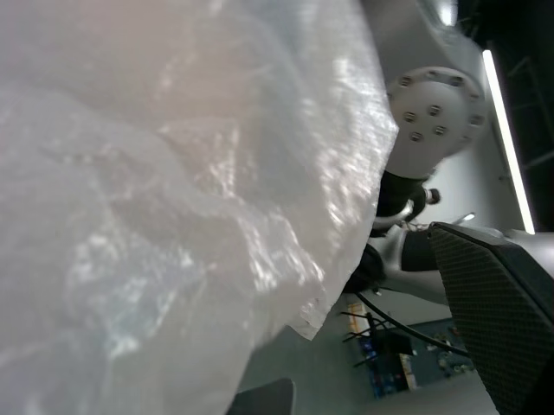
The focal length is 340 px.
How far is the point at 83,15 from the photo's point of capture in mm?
127

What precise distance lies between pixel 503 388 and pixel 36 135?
0.15 metres

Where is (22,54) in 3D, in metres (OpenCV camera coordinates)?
(-0.087, -0.053, 0.116)

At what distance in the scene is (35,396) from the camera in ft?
0.33

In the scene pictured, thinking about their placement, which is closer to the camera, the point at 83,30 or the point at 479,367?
the point at 479,367

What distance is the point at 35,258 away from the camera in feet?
0.37

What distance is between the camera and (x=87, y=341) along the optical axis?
110 mm

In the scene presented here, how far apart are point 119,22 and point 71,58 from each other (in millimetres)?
23

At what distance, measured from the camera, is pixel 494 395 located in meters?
0.07

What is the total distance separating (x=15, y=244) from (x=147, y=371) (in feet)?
0.20

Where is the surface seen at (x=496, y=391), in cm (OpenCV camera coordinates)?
(4.2, 3.5, 6.5)

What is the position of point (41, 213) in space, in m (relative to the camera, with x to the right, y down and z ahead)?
(-0.079, 0.002, 0.114)

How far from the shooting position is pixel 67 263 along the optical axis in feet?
0.38

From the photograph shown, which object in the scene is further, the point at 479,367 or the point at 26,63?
the point at 26,63

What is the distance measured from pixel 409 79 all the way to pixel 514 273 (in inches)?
5.60

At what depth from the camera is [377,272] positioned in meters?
0.28

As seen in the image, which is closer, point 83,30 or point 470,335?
point 470,335

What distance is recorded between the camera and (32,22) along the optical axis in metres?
0.12

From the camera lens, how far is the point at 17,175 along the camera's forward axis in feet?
0.37

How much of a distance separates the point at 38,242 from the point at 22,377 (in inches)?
1.60

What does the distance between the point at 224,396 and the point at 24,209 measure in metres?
0.09
